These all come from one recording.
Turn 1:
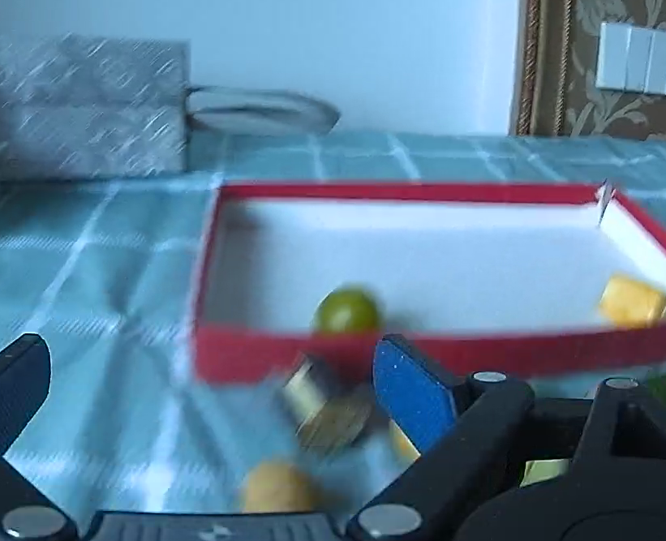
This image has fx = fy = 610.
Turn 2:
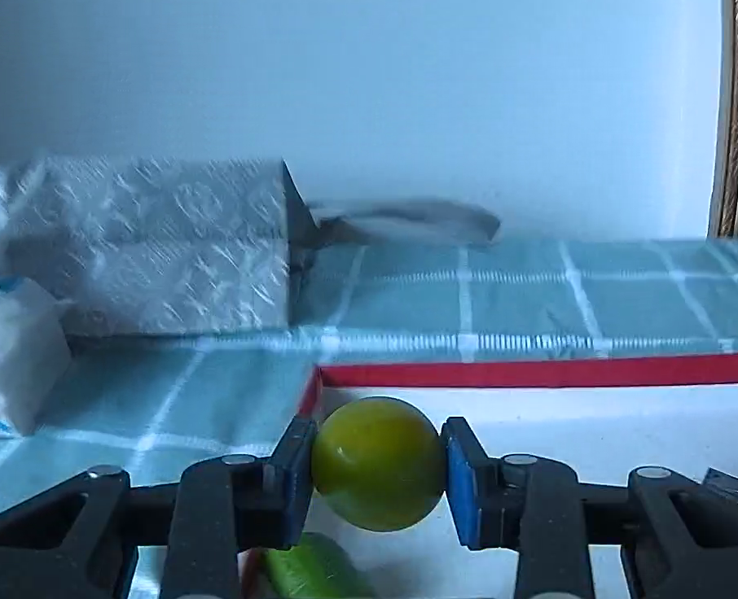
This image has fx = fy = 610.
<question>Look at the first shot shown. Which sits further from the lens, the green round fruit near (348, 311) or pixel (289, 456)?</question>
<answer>Of the pair pixel (289, 456) and the green round fruit near (348, 311), the one farther out is the green round fruit near (348, 311).</answer>
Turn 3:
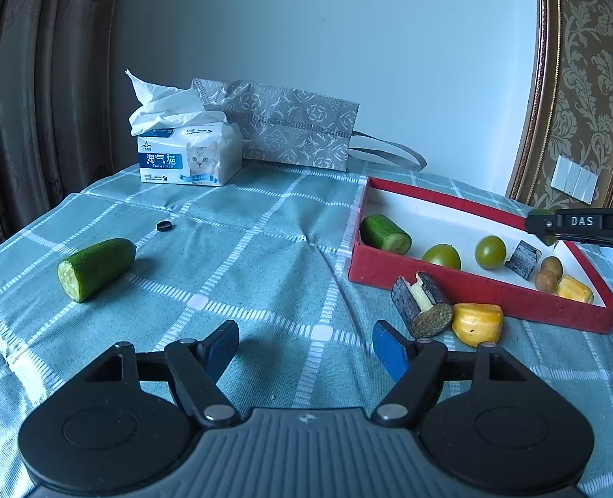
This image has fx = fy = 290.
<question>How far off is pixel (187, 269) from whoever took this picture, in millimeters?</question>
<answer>Pixel (187, 269) lies at roughly 221 mm from the camera.</answer>
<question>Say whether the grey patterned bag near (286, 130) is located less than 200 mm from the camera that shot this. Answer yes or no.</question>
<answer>no</answer>
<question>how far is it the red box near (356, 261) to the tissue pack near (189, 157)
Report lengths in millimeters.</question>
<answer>Taking depth into account, the red box near (356, 261) and the tissue pack near (189, 157) are 260 mm apart.</answer>
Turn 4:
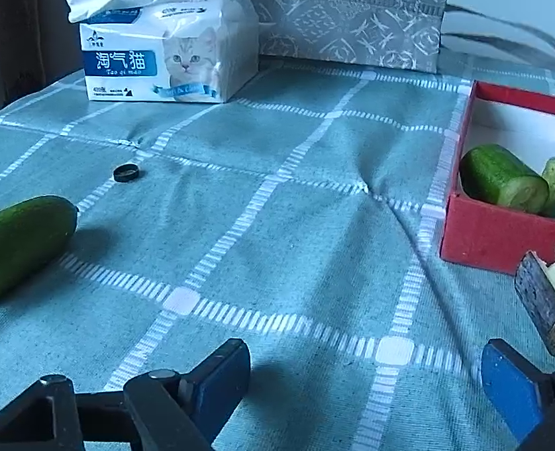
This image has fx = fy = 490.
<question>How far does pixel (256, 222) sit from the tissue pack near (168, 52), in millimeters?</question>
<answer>distance from the tissue pack near (168, 52) to pixel (256, 222) is roughly 186 mm</answer>
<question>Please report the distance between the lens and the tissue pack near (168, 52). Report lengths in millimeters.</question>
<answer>The tissue pack near (168, 52) is at a depth of 358 mm.</answer>
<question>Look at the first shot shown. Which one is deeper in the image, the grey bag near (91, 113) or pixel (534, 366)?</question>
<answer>Between pixel (534, 366) and the grey bag near (91, 113), the greater distance from the camera belongs to the grey bag near (91, 113).</answer>
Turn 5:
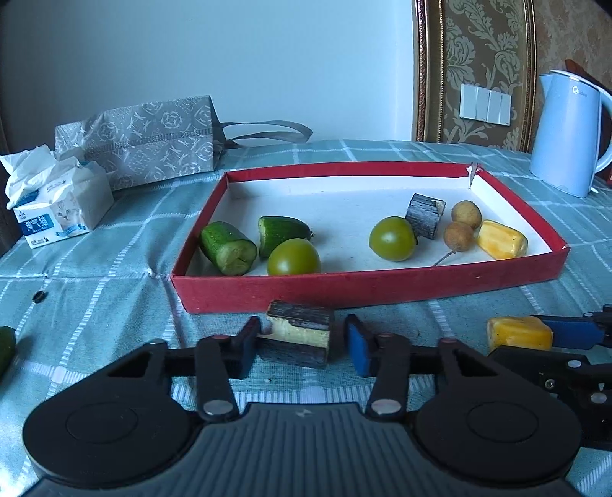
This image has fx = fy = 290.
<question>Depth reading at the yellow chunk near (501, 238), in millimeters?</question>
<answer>Measured from the camera, the yellow chunk near (501, 238) is 202 mm away.</answer>
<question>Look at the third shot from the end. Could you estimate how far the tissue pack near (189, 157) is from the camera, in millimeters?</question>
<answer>The camera sees the tissue pack near (189, 157) at a depth of 347 mm.</answer>
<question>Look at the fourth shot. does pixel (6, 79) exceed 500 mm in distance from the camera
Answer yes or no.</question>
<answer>yes</answer>
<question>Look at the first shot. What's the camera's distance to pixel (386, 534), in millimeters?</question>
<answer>The camera is separated from pixel (386, 534) by 61 mm.</answer>
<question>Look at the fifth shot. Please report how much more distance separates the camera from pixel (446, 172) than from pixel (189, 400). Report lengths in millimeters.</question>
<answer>The extra depth of pixel (446, 172) over pixel (189, 400) is 192 mm.</answer>
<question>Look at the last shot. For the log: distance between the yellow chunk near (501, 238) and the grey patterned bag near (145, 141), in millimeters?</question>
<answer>The actual distance between the yellow chunk near (501, 238) and the grey patterned bag near (145, 141) is close to 470 mm.</answer>
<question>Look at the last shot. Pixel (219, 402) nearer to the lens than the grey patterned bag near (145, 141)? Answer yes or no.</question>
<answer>yes</answer>
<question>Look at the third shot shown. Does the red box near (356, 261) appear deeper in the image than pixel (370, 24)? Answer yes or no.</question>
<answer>no</answer>
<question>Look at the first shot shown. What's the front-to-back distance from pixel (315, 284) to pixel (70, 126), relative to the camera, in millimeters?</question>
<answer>The range offset of pixel (70, 126) beyond pixel (315, 284) is 100 mm.</answer>
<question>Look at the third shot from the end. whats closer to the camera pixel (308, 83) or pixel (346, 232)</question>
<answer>The nearer to the camera, of pixel (308, 83) and pixel (346, 232), is pixel (346, 232).</answer>
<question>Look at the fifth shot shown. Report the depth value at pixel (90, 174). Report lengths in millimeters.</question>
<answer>Seen from the camera, pixel (90, 174) lies at a depth of 291 mm.</answer>
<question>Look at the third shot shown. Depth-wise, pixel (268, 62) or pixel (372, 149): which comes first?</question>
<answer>In the depth comparison of pixel (268, 62) and pixel (372, 149), the closer one is pixel (372, 149).</answer>
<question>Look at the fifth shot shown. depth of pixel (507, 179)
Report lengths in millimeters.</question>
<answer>Looking through the camera, pixel (507, 179) is about 374 mm away.</answer>
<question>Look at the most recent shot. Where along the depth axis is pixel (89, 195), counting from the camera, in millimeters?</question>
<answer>Seen from the camera, pixel (89, 195) lies at a depth of 286 mm.</answer>
